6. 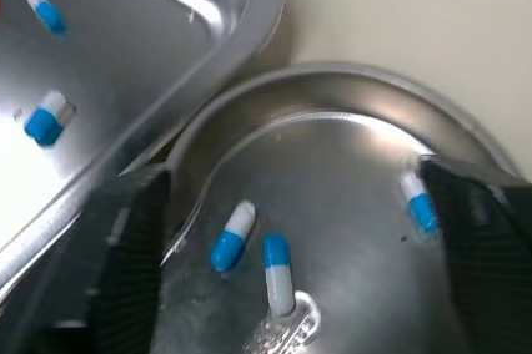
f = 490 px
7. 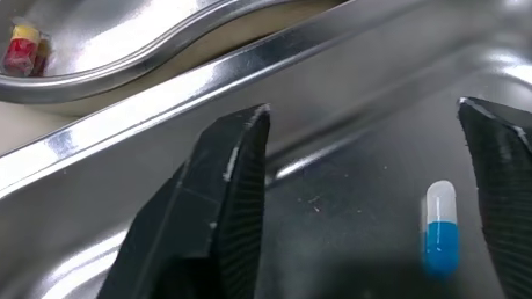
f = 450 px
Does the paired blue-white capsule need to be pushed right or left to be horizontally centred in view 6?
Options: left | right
right
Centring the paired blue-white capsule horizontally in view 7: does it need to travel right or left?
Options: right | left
left
